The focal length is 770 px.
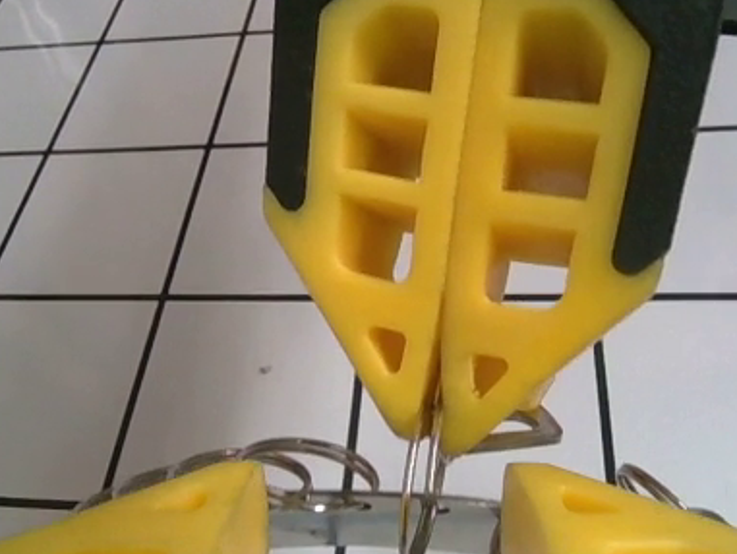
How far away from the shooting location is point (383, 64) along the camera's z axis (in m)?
0.101

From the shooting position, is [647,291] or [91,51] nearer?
[647,291]

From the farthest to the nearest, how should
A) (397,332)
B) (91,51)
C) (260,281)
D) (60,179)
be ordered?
1. (91,51)
2. (60,179)
3. (260,281)
4. (397,332)

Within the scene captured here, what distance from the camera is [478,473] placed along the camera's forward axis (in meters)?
0.302

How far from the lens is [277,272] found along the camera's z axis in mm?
369

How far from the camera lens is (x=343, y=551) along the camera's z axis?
0.292 metres

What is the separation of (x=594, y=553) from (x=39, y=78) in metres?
0.499

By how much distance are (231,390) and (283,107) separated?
0.254 metres

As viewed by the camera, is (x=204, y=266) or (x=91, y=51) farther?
(x=91, y=51)

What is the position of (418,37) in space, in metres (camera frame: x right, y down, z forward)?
(0.006, -0.031, 0.096)

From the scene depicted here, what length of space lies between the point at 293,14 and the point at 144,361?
0.283 metres

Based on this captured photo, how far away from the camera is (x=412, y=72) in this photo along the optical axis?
10.4 cm

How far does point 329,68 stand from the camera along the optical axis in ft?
0.309

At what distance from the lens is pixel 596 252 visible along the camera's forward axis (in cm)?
9.0

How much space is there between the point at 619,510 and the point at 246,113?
1.281ft

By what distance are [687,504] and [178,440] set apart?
0.660 feet

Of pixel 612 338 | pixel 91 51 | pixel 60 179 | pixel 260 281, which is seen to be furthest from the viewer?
pixel 91 51

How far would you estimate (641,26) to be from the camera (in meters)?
0.082

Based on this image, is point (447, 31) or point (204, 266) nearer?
point (447, 31)

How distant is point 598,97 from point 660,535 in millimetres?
49

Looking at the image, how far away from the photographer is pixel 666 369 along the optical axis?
1.026ft

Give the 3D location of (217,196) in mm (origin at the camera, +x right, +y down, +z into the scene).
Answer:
(-80, -43, 404)

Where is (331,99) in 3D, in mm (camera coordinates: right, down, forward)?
(-5, -22, 95)
